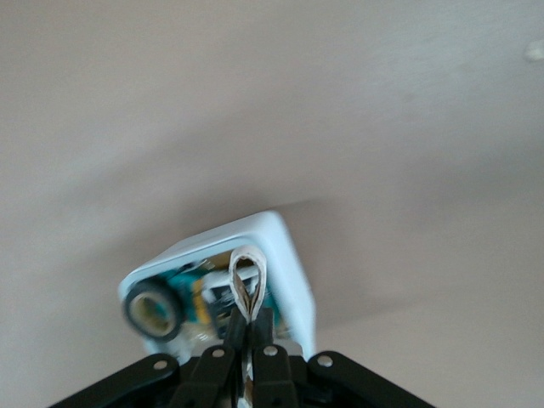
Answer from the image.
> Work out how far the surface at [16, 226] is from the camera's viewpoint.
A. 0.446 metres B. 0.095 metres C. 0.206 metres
A
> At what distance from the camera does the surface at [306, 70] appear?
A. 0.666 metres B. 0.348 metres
B
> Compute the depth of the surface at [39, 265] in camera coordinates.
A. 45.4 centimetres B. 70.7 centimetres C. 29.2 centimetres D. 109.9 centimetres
A
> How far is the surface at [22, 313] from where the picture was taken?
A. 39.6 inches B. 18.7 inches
B
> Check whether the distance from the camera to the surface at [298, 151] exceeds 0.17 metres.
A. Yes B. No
A
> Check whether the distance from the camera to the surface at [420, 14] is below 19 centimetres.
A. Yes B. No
B
